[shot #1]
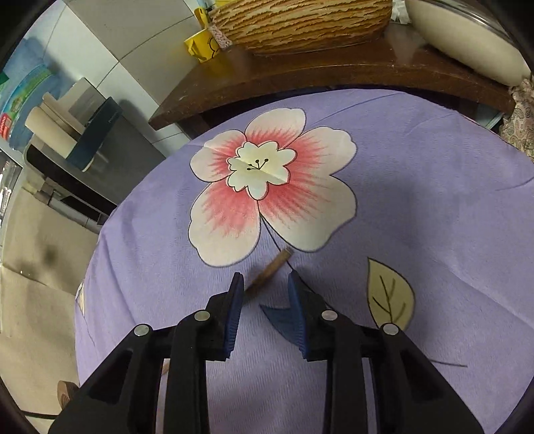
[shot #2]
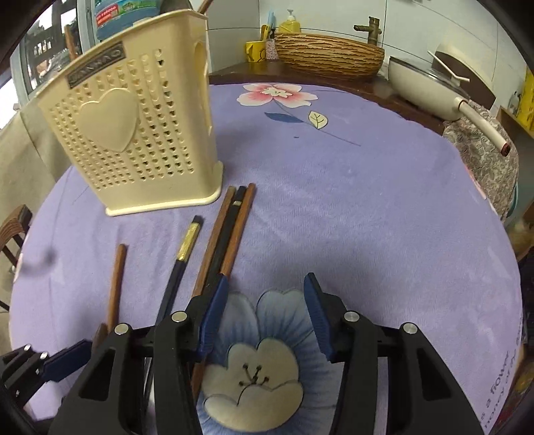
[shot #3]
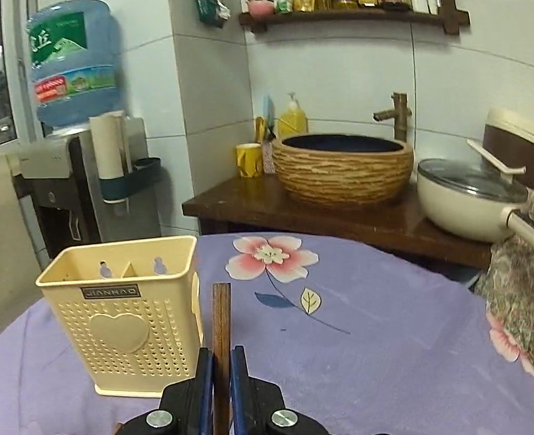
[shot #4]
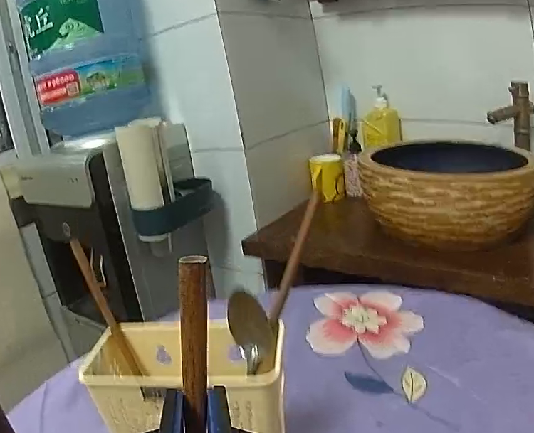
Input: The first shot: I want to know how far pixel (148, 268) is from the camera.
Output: 17.1 cm
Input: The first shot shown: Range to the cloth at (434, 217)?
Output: 10.1 cm
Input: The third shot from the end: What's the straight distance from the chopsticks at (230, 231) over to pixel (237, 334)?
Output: 7.5 cm
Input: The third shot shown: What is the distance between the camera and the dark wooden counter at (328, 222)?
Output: 71.4 cm
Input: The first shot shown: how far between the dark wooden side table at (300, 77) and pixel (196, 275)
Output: 29.9 cm
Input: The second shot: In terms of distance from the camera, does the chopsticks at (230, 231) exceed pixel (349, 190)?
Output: no
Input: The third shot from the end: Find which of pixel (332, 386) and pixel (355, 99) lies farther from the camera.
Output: pixel (355, 99)
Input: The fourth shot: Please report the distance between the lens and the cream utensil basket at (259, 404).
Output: 26.2 cm
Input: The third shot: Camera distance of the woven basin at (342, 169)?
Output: 69.6 cm
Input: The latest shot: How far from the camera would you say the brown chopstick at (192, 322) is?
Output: 10.4 cm
